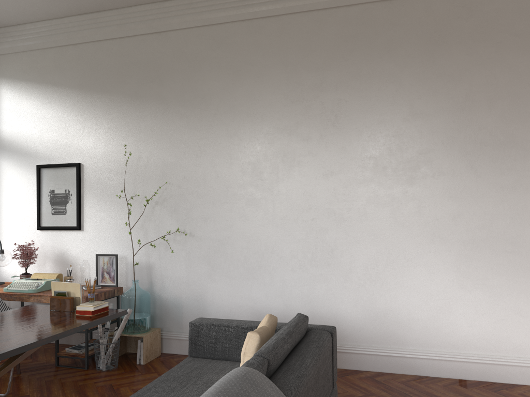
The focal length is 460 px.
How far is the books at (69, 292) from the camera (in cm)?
400.2
